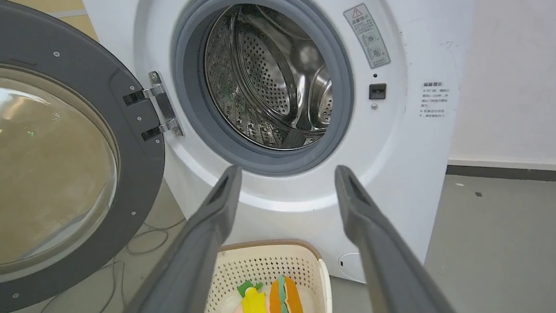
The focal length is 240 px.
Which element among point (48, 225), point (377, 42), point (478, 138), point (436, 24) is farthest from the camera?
point (478, 138)

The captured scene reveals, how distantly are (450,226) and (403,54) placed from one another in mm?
620

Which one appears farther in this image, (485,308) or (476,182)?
(476,182)

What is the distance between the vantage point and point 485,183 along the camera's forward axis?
77.8cm

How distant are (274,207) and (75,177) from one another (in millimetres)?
363

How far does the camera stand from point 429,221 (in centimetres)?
38.8

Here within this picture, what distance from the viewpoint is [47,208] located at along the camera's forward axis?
367 millimetres

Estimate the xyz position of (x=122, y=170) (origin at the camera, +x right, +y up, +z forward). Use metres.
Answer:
(-0.289, -0.025, 0.440)

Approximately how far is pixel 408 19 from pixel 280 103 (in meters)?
0.58

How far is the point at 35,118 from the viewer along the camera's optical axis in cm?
33.4

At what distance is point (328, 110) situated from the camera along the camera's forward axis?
2.431ft

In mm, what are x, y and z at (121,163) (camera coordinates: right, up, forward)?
(-288, -13, 438)

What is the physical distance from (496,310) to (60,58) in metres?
0.94

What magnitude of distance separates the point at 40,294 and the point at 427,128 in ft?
2.31

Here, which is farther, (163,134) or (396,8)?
(163,134)

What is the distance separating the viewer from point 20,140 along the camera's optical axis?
12.87 inches

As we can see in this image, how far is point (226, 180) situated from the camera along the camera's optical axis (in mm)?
103

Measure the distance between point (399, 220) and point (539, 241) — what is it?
514 mm

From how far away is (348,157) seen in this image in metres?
0.40

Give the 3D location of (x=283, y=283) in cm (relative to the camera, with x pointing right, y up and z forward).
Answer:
(1.2, -28.1, 51.3)

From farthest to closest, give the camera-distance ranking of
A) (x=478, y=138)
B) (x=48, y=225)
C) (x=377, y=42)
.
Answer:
(x=478, y=138)
(x=48, y=225)
(x=377, y=42)

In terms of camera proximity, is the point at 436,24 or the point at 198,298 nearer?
the point at 198,298

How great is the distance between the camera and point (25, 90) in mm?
314
